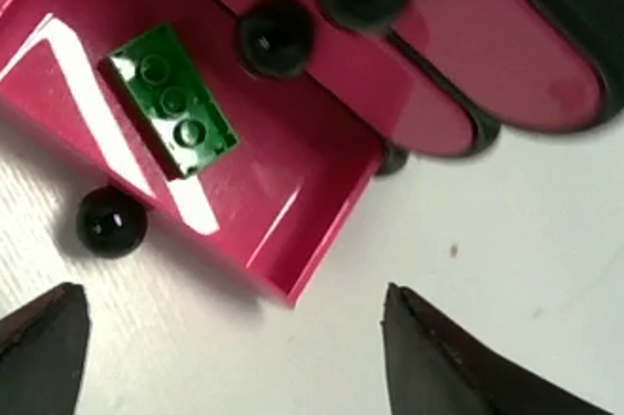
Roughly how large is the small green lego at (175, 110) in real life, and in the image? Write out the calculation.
True span ≈ 6.3 cm
Edge pixels: (134, 41), (208, 164)
Apparent span = √((208 - 134)² + (164 - 41)²) = 144 px
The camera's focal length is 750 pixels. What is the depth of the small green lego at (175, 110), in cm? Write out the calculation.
Distance = focal length · true span / apparent span = 750 · 6.3 / 144 = 32.8 cm
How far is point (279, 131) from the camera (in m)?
0.362
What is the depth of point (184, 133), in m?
0.335
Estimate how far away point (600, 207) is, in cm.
47.8
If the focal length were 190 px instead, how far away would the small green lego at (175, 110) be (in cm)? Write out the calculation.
Distance = focal length · true span / apparent span = 190 · 6.3 / 144 = 8.3 cm
